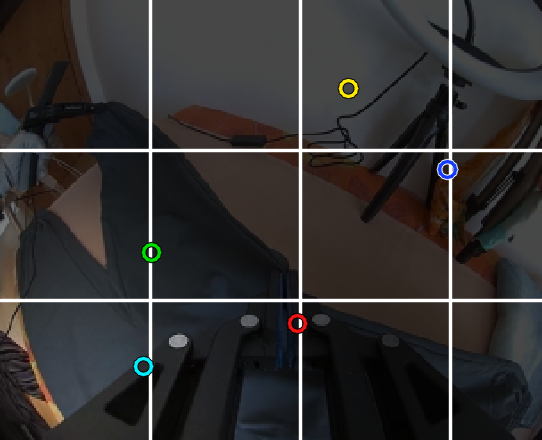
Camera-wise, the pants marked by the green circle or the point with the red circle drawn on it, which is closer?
the point with the red circle drawn on it

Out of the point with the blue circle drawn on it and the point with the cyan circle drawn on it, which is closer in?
the point with the cyan circle drawn on it

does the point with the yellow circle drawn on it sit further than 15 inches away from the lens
nope

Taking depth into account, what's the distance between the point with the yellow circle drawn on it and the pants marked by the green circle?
about 13.6 inches

